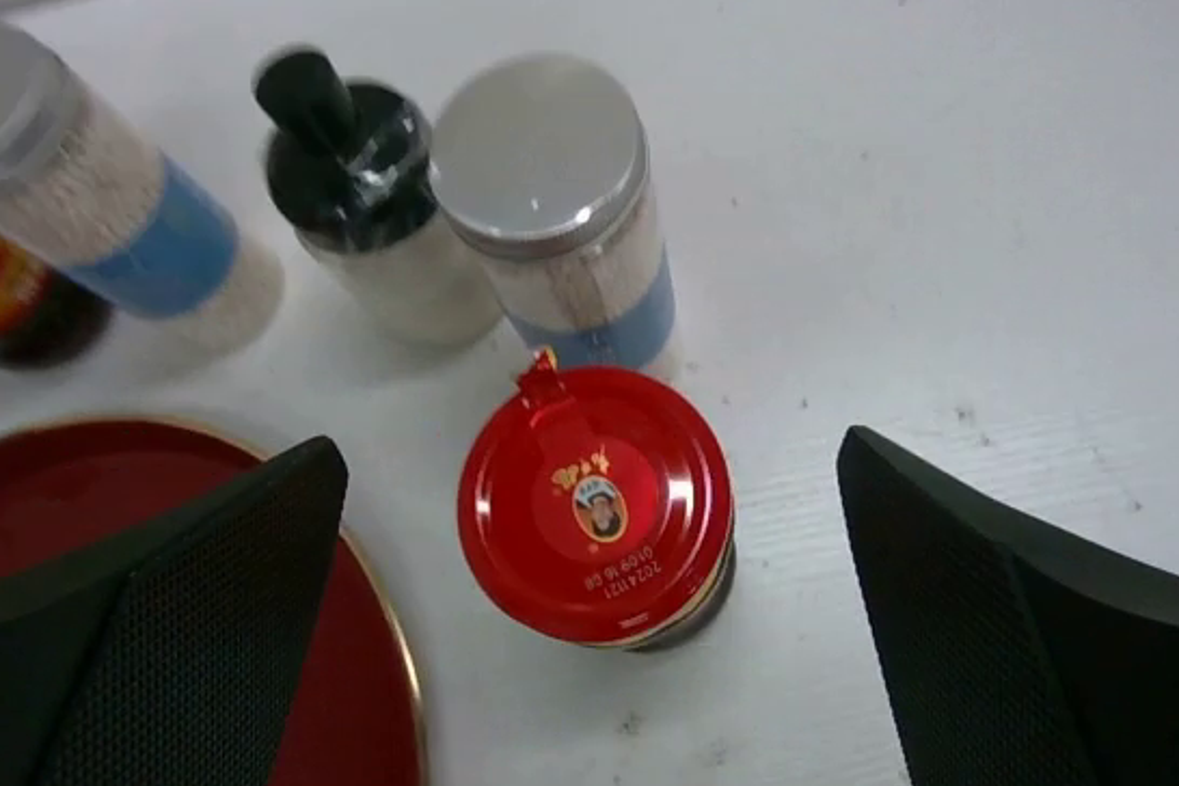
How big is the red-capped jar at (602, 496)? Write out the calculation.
Physical size ≈ 6.6 cm
Edges: (575, 642), (627, 369)
Size in pixels = sqrt((627 - 575)^2 + (642 - 369)^2) = 278 px
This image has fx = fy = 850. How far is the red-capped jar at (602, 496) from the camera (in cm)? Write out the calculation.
Distance from the camera = focal length * physical size / size in pixels = 850 * 6.6 / 278 = 20.2 cm
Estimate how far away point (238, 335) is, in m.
0.376
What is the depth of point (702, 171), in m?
0.383
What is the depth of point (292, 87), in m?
0.247
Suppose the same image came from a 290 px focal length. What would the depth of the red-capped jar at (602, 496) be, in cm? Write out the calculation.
Distance from the camera = focal length * physical size / size in pixels = 290 * 6.6 / 278 = 6.9 cm
